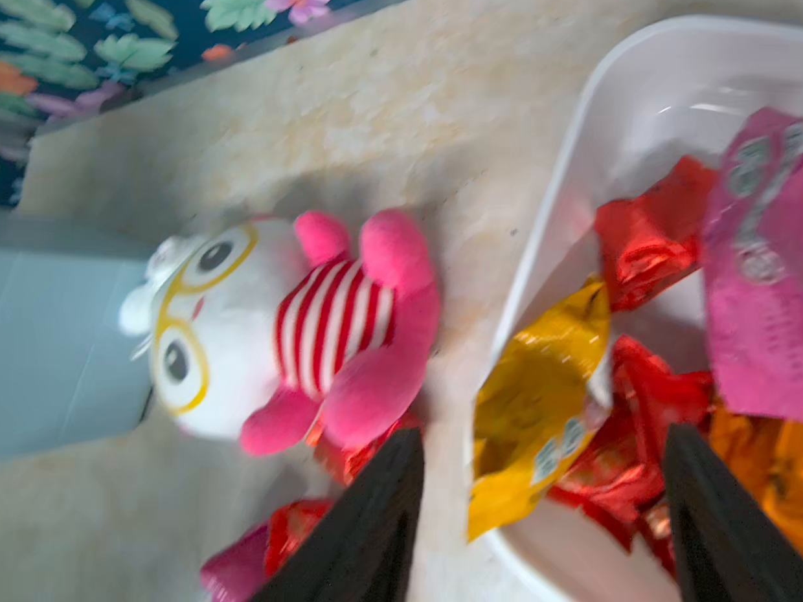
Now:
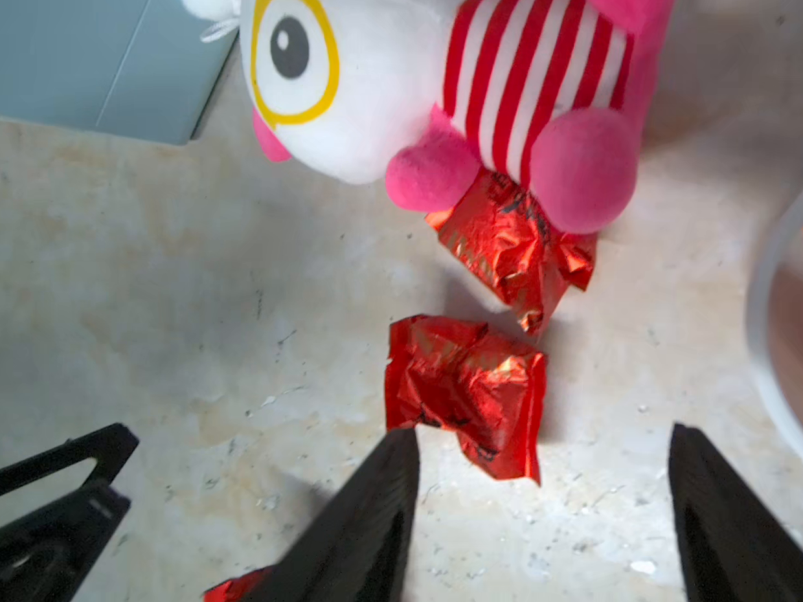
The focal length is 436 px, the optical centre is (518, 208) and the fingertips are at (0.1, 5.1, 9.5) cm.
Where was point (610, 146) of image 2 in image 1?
[368, 378]
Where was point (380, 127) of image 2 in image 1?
[241, 398]
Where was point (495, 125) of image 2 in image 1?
[312, 376]
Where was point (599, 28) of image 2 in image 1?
[372, 290]
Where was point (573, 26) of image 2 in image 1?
[354, 295]
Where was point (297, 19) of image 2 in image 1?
[179, 342]
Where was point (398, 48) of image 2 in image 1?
[241, 346]
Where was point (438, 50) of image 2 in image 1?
[269, 338]
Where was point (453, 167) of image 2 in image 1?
[290, 413]
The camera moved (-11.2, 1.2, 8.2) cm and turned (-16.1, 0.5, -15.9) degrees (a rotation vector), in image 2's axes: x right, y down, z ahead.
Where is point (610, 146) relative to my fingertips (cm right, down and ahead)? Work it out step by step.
Same point in image 1: (368, 378)
Lens distortion: small
Corrected for the turn = (368, 378) rotated by (16.1, -0.5, 15.9) degrees = (349, 205)
Disparity in x = 349 − 610 = -261 px
Pixels from centre = 349 − 518 = -169 px
Depth = (focal length × move right − pixels from centre × move ahead) ÷ disparity = (436 × (-11.2) − (-169) × 8.2) ÷ (-261) = (-4883.2 − (-1385.8)) ÷ (-261) = -3497.4 ÷ (-261) = 13.4 cm
Right of the camera = (x − centre x) × depth ÷ focal length = (610 − 518) × 13.4 ÷ 436 = 2.8 cm
Down from the camera = (y − centre y) × depth ÷ focal length = (146 − 208) × 13.4 ÷ 436 = -1.9 cm
From the fingertips = (right, down, depth) − fingertips = (2.8, -1.9, 13.4) − (0.1, 5.1, 9.5) = (2.7, -7.0, 3.9) cm
Is that point where the fingertips would close? no
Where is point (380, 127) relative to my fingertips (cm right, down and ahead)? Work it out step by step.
Same point in image 1: (241, 398)
Lens distortion: small
Corrected for the turn = (241, 398) rotated by (16.1, -0.5, 15.9) degrees = (228, 190)
Disparity in x = 228 − 380 = -152 px
Pixels from centre = 228 − 518 = -290 px
Depth = (focal length × move right − pixels from centre × move ahead) ÷ disparity = (436 × (-11.2) − (-290) × 8.2) ÷ (-152) = (-4883.2 − (-2378)) ÷ (-152) = -2505.2 ÷ (-152) = 16.5 cm
Right of the camera = (x − centre x) × depth ÷ focal length = (380 − 518) × 16.5 ÷ 436 = -5.2 cm
Down from the camera = (y − centre y) × depth ÷ focal length = (127 − 208) × 16.5 ÷ 436 = -3.1 cm
From the fingertips = (right, down, depth) − fingertips = (-5.2, -3.1, 16.5) − (0.1, 5.1, 9.5) = (-5.3, -8.2, 7.0) cm
Is that point where the fingertips would close? no
